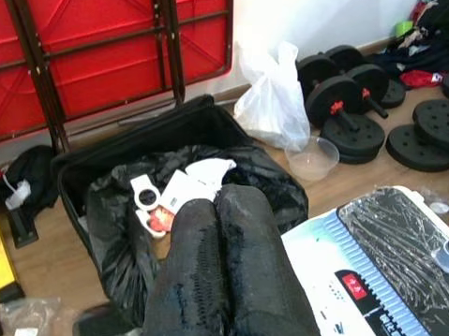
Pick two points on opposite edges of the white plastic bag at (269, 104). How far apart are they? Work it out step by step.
Actual size ≈ 33.3 cm
Opposite edges: (264, 51), (274, 146)
Apparent size = √((274 − 264)² + (146 − 51)²) = 96 px
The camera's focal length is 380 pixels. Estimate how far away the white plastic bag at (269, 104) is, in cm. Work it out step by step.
Distance = focal length × actual size / apparent size = 380 × 33.3 / 96 = 131.8 cm
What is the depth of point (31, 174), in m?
1.192
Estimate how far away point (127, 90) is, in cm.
122.6
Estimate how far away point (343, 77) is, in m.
1.312
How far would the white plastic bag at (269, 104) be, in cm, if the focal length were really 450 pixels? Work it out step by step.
Distance = focal length × actual size / apparent size = 450 × 33.3 / 96 = 156.1 cm
